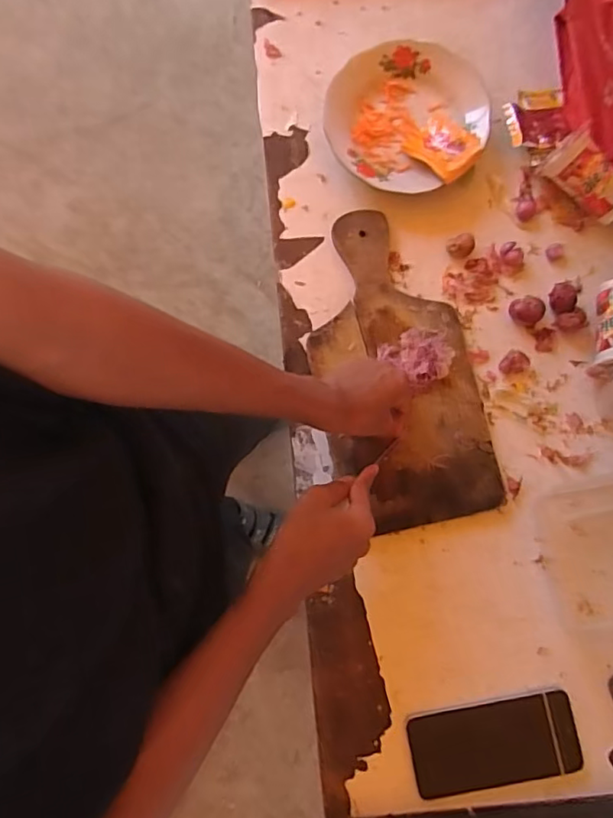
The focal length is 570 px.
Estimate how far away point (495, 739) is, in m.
0.55
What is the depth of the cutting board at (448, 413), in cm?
61.7
